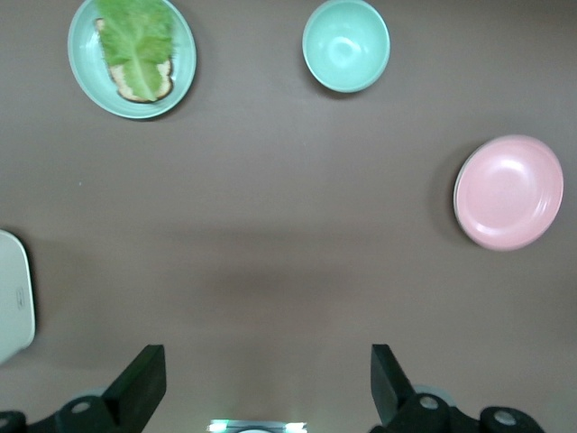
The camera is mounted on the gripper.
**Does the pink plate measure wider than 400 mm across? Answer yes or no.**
no

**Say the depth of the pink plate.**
about 634 mm

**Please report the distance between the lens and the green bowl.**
about 572 mm

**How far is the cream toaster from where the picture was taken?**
about 610 mm

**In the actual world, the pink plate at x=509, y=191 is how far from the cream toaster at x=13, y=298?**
about 908 mm

